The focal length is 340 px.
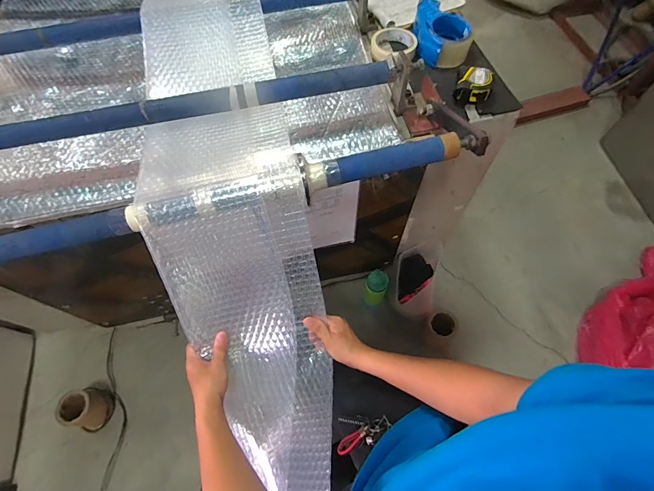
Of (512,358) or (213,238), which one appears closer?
(213,238)

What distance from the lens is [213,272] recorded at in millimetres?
508

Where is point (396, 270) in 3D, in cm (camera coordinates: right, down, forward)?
(21.9, 8.0, 108.4)

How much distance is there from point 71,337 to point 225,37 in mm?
1232

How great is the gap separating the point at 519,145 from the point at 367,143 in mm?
1123

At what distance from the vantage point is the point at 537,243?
1351 millimetres

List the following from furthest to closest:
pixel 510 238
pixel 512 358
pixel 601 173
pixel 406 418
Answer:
pixel 601 173 → pixel 510 238 → pixel 512 358 → pixel 406 418

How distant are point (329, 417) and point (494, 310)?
0.950 m

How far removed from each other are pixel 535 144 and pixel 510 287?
664 mm

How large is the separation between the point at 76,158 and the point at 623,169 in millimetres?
1906

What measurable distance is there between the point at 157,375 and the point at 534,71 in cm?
230.9

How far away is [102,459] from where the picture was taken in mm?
1073

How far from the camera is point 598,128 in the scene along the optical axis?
162.2cm

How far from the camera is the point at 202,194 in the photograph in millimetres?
467

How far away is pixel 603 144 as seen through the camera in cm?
152.7

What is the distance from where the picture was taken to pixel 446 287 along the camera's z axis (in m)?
1.306

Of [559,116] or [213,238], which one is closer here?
[213,238]

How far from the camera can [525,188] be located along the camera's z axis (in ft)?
4.654

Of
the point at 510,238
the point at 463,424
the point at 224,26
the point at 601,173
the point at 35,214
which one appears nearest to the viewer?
the point at 463,424

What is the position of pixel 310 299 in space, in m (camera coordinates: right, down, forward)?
(-0.026, 0.087, 0.553)

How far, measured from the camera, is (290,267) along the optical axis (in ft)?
1.706

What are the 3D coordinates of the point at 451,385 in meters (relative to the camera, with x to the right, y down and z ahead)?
(0.157, 0.176, 0.432)

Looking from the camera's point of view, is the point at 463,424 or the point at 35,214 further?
the point at 35,214
